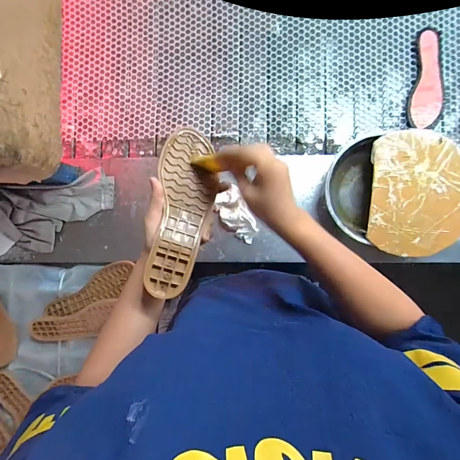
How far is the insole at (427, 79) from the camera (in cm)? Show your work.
Opposite edges: (435, 30), (421, 129)
True size: about 22.6 cm
Apparent size = sqrt((435 - 421)^2 + (129 - 30)^2) = 100 px
Focal length: about 290 px
Depth = focal length * true size / apparent size = 290 * 22.6 / 100 = 65.5 cm
